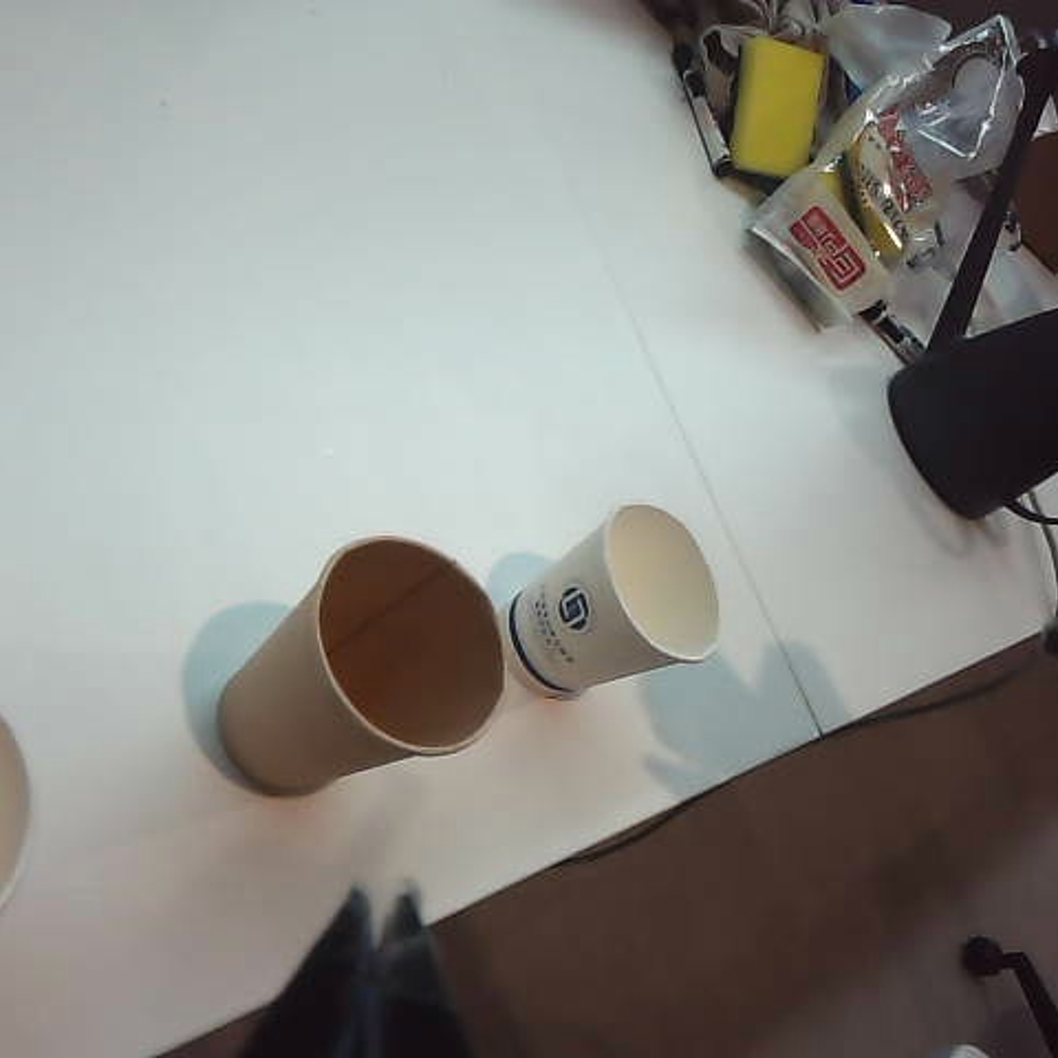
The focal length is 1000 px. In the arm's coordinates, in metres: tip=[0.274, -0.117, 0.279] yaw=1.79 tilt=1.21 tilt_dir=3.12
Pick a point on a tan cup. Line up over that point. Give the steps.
Tan cup: pixel (369, 662)
Where the gripper would land: left of the image
Error right in the image ≈ 0.102 m
Error up in the image ≈ 0.161 m
Image right, in the arm's axes = (cos(yaw), sin(yaw)) = (cos(1.79), sin(1.79)) = (-0.217, 0.976)
Image up, in the arm's axes = (-sin(yaw), cos(yaw)) = (-0.976, -0.217)
Move = error right · image right + error up · image up = 0.102 · (-0.217, 0.976) + 0.161 · (-0.976, -0.217) = (-0.179, 0.065) m
Goal = tip + move = (0.274, -0.117) + (-0.179, 0.065) = (0.095, -0.052) m
Distance to move = √((-0.179)² + 0.065²) = 0.190 m
Lined up already (within 0.02 m)? 0.190 ≥ 0.02, so no
